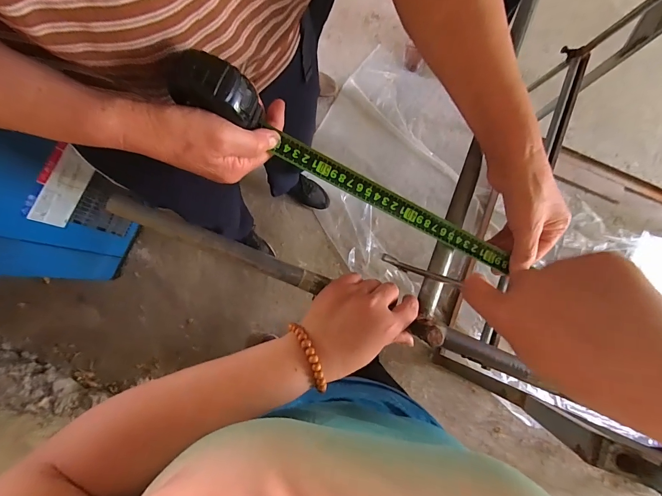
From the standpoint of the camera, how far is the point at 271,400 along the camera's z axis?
268 millimetres

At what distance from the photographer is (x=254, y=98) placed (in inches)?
10.41

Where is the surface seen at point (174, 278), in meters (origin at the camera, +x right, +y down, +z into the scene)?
(-0.561, 0.110, 1.177)

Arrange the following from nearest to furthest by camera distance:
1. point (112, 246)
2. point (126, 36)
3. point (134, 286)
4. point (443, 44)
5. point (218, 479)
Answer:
point (218, 479) < point (126, 36) < point (443, 44) < point (112, 246) < point (134, 286)

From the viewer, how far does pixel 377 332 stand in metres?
0.288

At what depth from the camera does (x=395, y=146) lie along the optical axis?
128.8 cm

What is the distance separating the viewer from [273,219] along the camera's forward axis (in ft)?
4.057

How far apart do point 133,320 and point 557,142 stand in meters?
1.401

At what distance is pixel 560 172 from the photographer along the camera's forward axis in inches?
50.17

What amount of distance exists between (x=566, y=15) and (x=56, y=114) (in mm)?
1902

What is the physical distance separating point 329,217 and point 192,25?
987mm

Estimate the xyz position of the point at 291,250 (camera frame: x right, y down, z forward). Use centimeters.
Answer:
(-14.5, 0.9, 121.8)

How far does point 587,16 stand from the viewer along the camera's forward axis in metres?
1.387

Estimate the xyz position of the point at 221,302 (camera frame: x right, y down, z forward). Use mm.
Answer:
(-401, 199, 1208)

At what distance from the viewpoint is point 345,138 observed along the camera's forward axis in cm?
127.3

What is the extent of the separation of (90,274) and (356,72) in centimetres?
118.6

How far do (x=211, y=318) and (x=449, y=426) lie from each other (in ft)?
3.039

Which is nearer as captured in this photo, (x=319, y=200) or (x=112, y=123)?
(x=112, y=123)

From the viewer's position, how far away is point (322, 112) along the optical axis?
50.20 inches

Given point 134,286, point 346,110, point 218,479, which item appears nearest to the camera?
point 218,479

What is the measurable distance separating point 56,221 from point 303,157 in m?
0.789

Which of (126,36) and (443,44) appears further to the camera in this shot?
(443,44)

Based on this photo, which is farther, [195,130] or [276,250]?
[276,250]
